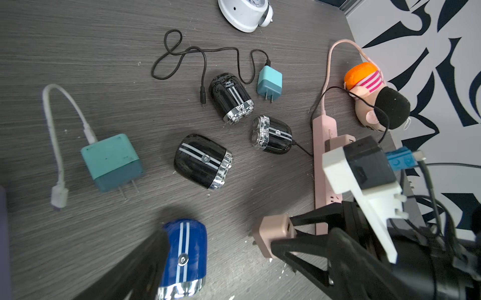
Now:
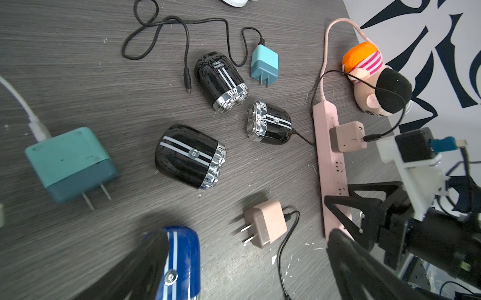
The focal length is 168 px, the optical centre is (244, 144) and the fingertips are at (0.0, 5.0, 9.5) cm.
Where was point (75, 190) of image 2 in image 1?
[114, 183]
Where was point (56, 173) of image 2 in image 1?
[101, 168]
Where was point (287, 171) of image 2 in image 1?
[287, 178]
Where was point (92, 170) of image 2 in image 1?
[126, 168]
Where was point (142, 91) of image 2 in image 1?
[165, 105]
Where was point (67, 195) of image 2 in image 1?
[108, 187]
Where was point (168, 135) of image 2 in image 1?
[186, 142]
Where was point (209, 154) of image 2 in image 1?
[218, 160]
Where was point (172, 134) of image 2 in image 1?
[188, 141]
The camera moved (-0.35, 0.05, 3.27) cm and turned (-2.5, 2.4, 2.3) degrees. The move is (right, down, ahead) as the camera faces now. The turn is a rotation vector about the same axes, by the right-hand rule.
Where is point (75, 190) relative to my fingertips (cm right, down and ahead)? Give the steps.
Same point in image 1: (114, 183)
Lens distortion: small
With the camera's turn undone = (114, 183) rotated by (2.5, -2.4, -2.3) degrees = (105, 182)
Shift in x = 105 − 75 = 30 px
Pixels from centre = 105 − 244 = -139 px
Depth = (focal length × move right − pixels from centre × move ahead) ÷ shift = (168 × (-0.35) − (-139) × 3.27) ÷ 30 = (-58.8 − (-454.53)) ÷ 30 = 395.73 ÷ 30 = 13.2 cm
Right of the camera ≈ -13.4 cm
Down from the camera ≈ 3.4 cm
From the fingertips = (right, down, depth) − fingertips = (-13.4, 3.4, 13.2) − (0.0, 5.0, 9.5) = (-13.4, -1.6, 3.7) cm
Is that point where the fingertips would close? no
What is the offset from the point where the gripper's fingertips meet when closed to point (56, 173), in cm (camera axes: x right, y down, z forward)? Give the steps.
Same point in image 1: (101, 168)
Lens distortion: small
With the camera's turn undone = (101, 168) rotated by (2.5, -2.4, -2.3) degrees = (90, 167)
Shift in x = 90 − 56 = 34 px
Pixels from centre = 90 − 244 = -154 px
Depth = (focal length × move right − pixels from centre × move ahead) ÷ shift = (168 × (-0.35) − (-154) × 3.27) ÷ 34 = (-58.8 − (-503.58)) ÷ 34 = 444.78 ÷ 34 = 13.1 cm
Right of the camera ≈ -14.7 cm
Down from the camera ≈ 2.1 cm
From the fingertips = (right, down, depth) − fingertips = (-14.7, 2.1, 13.1) − (0.0, 5.0, 9.5) = (-14.7, -2.9, 3.6) cm
Is that point where the fingertips would close? no
